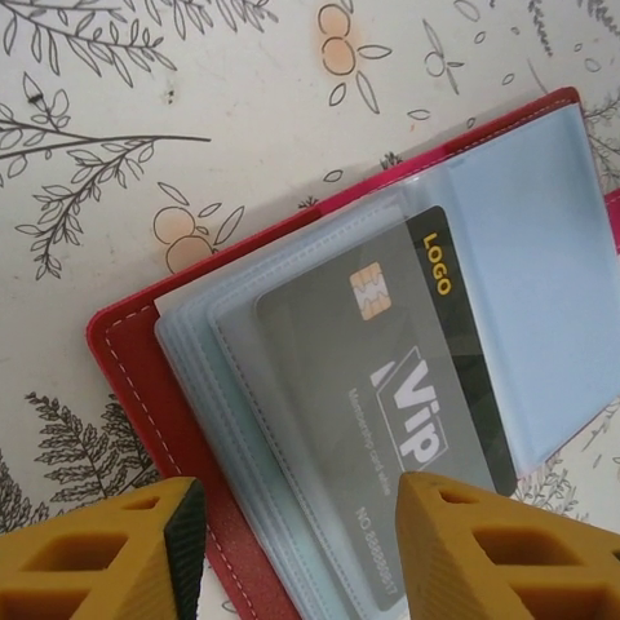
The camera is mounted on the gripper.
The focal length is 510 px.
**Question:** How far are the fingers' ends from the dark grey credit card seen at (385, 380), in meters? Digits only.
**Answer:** 0.039

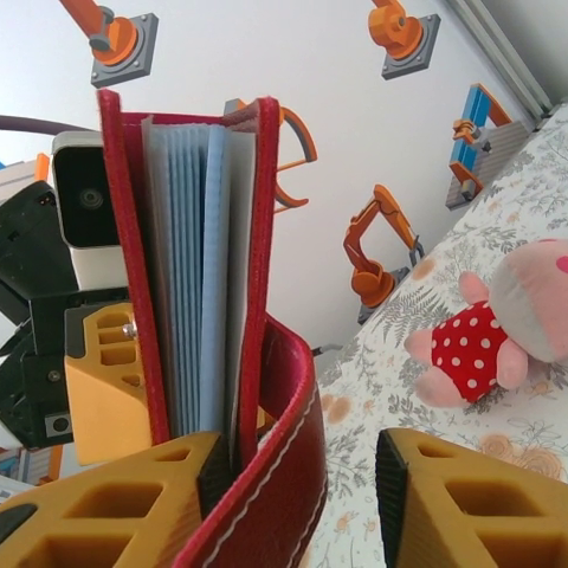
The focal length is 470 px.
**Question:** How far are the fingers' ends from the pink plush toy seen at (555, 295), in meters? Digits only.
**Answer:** 0.340

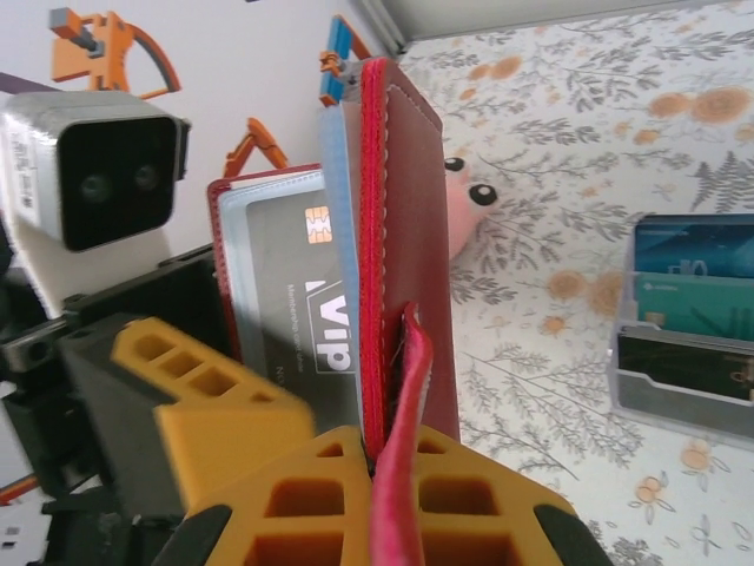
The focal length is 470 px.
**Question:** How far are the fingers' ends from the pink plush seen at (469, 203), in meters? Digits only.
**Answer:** 0.372

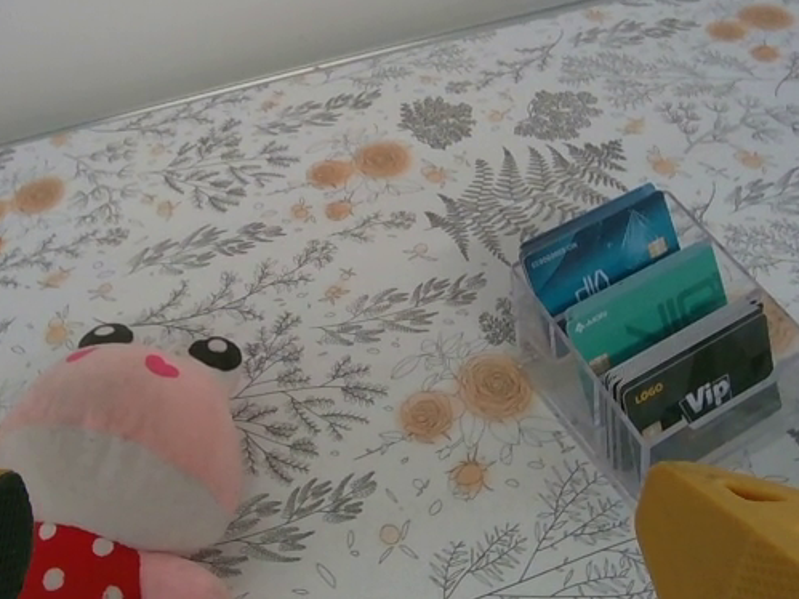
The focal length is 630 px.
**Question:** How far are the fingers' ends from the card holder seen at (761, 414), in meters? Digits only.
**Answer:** 0.293

